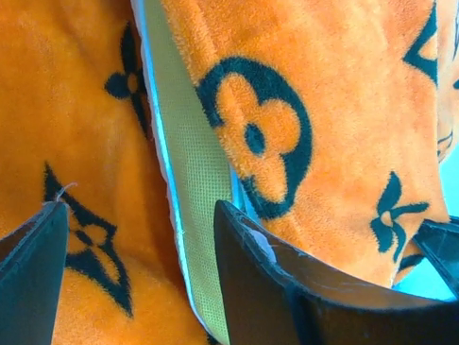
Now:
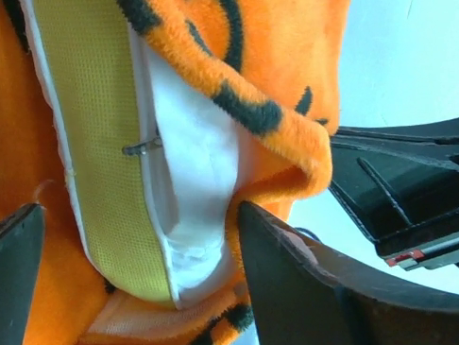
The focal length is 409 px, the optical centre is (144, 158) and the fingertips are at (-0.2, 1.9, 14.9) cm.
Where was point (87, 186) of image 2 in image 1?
[193, 242]
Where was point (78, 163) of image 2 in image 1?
[186, 223]
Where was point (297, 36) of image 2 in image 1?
[366, 130]
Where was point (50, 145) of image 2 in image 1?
[163, 212]
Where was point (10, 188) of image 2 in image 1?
[132, 241]
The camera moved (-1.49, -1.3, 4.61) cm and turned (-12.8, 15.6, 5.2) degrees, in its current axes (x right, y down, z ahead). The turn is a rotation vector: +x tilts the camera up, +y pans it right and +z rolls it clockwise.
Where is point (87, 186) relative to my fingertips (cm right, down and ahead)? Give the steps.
Same point in image 1: (193, 242)
Lens distortion: small
With the camera's turn undone = (193, 242) rotated by (12.8, -15.6, -5.2) degrees = (84, 150)
Disparity in y = 150 - 186 = -36 px
Pixels from centre = 150 - 158 = -8 px
Depth = (focal length * move down - pixels from centre * move ahead) / disparity = (409 * (-1.3) - (-8) * 4.61) / (-36) = (-531.7 - (-36.88)) / (-36) = -494.82 / (-36) = 13.7 cm
Right of the camera = (x - centre x) * depth / focal length = (87 - 144) * 13.7 / 409 = -1.9 cm
Down from the camera = (y - centre y) * depth / focal length = (186 - 158) * 13.7 / 409 = 0.9 cm
From the fingertips = (right, down, depth) - fingertips = (-1.9, 0.9, 13.7) - (-0.2, 1.9, 14.9) = (-1.7, -1.0, -1.2) cm
Between the fingers? maybe
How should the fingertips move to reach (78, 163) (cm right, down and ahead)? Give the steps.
Same point in image 1: (186, 223)
Lens distortion: small
With the camera's turn undone = (186, 223) rotated by (12.8, -15.6, -5.2) degrees = (75, 132)
Disparity in y = 132 - 163 = -31 px
Pixels from centre = 132 - 158 = -26 px
Depth = (focal length * move down - pixels from centre * move ahead) / disparity = (409 * (-1.3) - (-26) * 4.61) / (-31) = (-531.7 - (-119.86)) / (-31) = -411.84 / (-31) = 13.3 cm
Right of the camera = (x - centre x) * depth / focal length = (78 - 144) * 13.3 / 409 = -2.1 cm
Down from the camera = (y - centre y) * depth / focal length = (163 - 158) * 13.3 / 409 = 0.2 cm
From the fingertips = (right, down, depth) - fingertips = (-2.1, 0.2, 13.3) - (-0.2, 1.9, 14.9) = (-1.9, -1.7, -1.6) cm
Between the fingers? no
